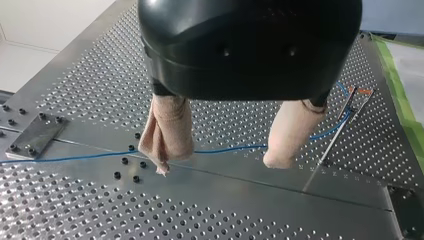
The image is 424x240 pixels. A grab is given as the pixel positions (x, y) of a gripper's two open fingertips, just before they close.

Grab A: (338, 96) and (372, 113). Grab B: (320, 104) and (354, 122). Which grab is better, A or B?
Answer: A

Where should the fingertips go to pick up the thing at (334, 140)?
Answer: [[334, 101], [374, 106]]

